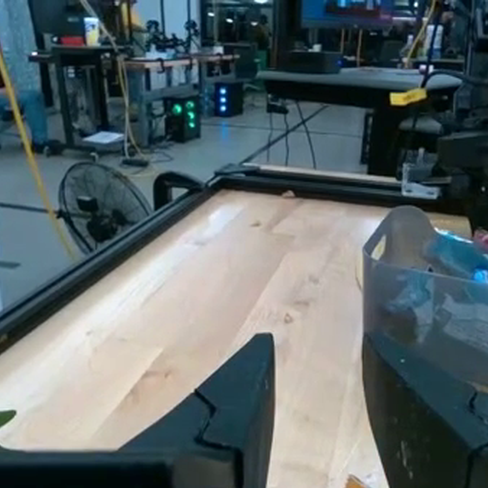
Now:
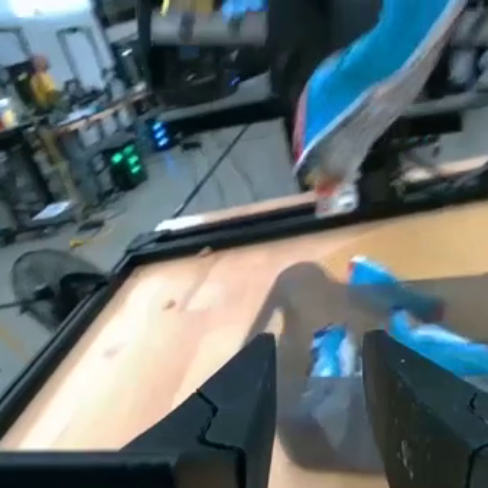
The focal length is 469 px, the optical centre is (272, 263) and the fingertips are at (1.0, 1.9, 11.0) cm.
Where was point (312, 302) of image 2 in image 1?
[405, 245]
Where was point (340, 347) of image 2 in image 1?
[427, 283]
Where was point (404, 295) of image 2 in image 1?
[486, 262]
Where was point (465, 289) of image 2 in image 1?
out of view
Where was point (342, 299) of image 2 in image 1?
[428, 253]
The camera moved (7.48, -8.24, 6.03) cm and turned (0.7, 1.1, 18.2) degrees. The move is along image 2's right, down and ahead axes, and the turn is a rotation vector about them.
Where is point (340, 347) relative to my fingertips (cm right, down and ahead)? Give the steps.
Same point in image 1: (427, 283)
Lens distortion: small
Without the rotation = (427, 283) rotated by (-0.7, -1.1, -18.2) degrees = (417, 241)
Shift in y = 241 - 347 = -106 px
Pixels from centre = 241 - 263 = -22 px
Depth = (focal length * move down - pixels from centre * move ahead) / shift = (469 * (-8.24) - (-22) * 6.03) / (-106) = (-3864.56 - (-132.66)) / (-106) = -3731.9 / (-106) = 35.2 cm
Right of the camera = (x - centre x) * depth / focal length = (340 - 272) * 35.2 / 469 = 5.1 cm
Down from the camera = (y - centre y) * depth / focal length = (347 - 263) * 35.2 / 469 = 6.3 cm
From the fingertips = (right, down, depth) - fingertips = (5.1, 6.3, 35.2) - (1.0, 1.9, 11.0) = (4.1, 4.4, 24.2) cm
Between the fingers? no
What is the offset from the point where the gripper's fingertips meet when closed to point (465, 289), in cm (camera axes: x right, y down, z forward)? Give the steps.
Same point in image 1: out of view, so can't triangulate
Depth by eye ≈ 34.0 cm
Right of the camera = (x - centre x) * depth / focal length = (465 - 272) * 34.0 / 469 = 14.0 cm
Down from the camera = (y - centre y) * depth / focal length = (289 - 263) * 34.0 / 469 = 1.9 cm
From the fingertips = (right, down, depth) - fingertips = (14.0, 1.9, 34.0) - (1.0, 1.9, 11.0) = (13.0, 0.0, 23.0) cm
Between the fingers? no
